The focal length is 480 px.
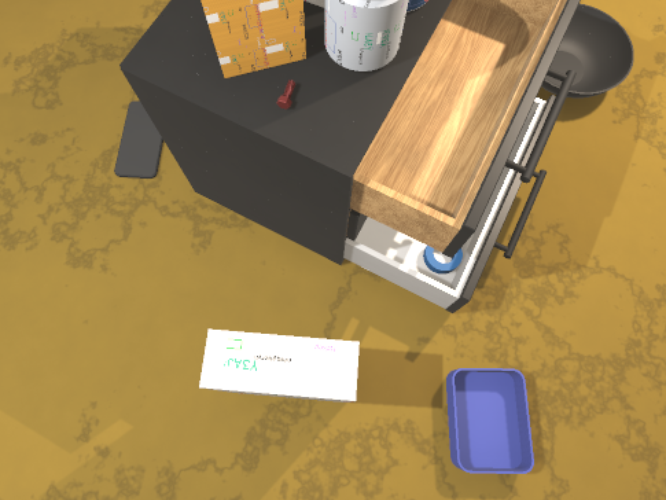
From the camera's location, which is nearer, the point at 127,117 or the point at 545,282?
the point at 545,282

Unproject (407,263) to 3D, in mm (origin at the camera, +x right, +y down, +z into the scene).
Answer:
(113, 20, 735)

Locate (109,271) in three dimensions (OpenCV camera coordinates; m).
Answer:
(-0.342, 0.032, 0.733)

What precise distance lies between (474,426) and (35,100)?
2.894ft

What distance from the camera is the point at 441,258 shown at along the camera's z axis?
738 mm

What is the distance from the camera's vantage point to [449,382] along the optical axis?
671mm

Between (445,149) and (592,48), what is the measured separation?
490mm

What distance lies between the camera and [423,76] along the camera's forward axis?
1.989 ft

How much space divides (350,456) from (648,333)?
1.552 feet

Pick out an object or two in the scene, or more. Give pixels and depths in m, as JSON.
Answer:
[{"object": "tray", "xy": [489, 421], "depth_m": 0.673}, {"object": "box", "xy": [280, 366], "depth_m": 0.498}, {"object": "phone", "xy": [139, 144], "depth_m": 0.791}]

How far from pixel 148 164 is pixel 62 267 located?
0.207 m

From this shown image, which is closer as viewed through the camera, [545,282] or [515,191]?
[515,191]

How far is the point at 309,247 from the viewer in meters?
0.740

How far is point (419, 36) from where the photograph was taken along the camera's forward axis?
0.508 meters

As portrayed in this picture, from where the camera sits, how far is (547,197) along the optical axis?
0.783m

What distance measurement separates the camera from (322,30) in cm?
50.8

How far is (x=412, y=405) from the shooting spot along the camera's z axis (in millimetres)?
680

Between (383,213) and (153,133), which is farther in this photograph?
(153,133)
